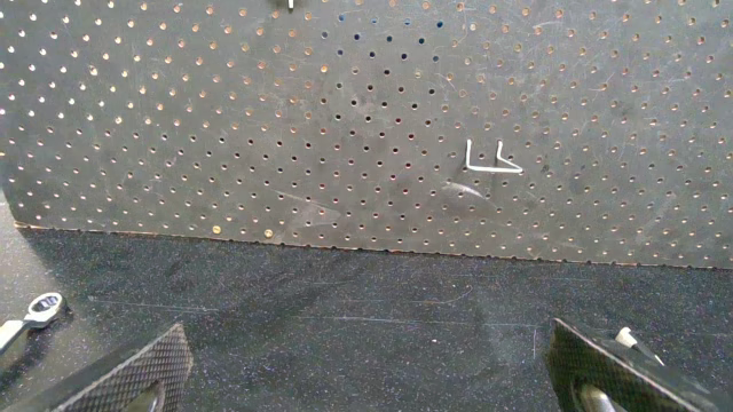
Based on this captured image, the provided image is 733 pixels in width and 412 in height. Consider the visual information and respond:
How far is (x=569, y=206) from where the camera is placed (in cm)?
34.9

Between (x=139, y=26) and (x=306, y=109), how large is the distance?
148 millimetres

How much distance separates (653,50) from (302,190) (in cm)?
31.2

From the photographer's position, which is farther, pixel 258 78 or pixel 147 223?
pixel 147 223

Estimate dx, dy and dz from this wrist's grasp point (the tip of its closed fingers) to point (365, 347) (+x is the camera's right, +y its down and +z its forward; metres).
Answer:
(0.005, 0.068, 0.177)

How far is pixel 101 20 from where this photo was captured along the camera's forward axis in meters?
0.296

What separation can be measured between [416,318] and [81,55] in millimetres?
353

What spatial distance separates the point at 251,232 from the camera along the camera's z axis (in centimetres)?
37.2

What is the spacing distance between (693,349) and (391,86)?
1.038 ft

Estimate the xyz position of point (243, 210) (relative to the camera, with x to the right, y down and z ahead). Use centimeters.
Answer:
(-11.2, 0.3, 36.2)

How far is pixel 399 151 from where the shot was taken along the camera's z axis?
13.07 inches

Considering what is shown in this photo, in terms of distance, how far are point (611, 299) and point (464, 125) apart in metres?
0.204

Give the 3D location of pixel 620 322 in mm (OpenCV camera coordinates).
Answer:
(218, 96, 307)

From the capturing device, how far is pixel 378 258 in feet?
1.198

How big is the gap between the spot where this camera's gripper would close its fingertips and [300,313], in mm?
214

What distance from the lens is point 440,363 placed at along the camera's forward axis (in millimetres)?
265

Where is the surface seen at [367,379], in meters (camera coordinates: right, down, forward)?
(0.006, 0.117, 0.251)

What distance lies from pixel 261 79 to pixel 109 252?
0.221 m

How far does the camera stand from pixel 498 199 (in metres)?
0.348

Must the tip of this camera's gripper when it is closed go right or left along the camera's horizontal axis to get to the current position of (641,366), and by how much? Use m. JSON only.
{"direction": "right", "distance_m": 0.052}

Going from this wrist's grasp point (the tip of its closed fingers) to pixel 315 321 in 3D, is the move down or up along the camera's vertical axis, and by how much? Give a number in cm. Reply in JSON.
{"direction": "down", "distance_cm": 5.4}

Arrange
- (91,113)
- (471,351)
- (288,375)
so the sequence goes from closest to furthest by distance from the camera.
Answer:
(288,375), (471,351), (91,113)

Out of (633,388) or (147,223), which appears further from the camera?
(147,223)

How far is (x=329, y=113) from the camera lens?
0.321 m

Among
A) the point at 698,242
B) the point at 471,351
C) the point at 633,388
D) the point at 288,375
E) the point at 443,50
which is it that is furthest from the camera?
the point at 698,242

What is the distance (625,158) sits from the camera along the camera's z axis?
1.077 feet
